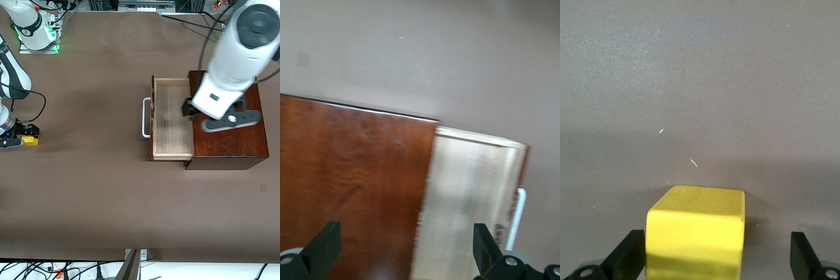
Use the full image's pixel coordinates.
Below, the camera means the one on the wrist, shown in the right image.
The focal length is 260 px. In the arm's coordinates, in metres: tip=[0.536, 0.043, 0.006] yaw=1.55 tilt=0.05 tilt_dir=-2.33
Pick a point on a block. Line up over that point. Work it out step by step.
Block: at (696, 240)
Going straight down, the gripper lands at: (720, 238)
Gap right in the picture ≈ -0.008 m
Gap up in the picture ≈ 0.016 m
Picture right, in the arm's axes = (cos(yaw), sin(yaw)) = (cos(1.55), sin(1.55)) = (0.021, 1.000)
Picture up, in the arm's axes = (-sin(yaw), cos(yaw)) = (-1.000, 0.021)
Move = gap right * picture right + gap up * picture up = -0.008 * (0.021, 1.000) + 0.016 * (-1.000, 0.021) = (-0.016, -0.008) m
Goal = tip + move = (0.536, 0.043) + (-0.016, -0.008) = (0.520, 0.035) m
Distance to move = sqrt((-0.016)^2 + (-0.008)^2) = 0.018 m
Lined up before moving (within 0.02 m)? 0.018 < 0.02, so yes
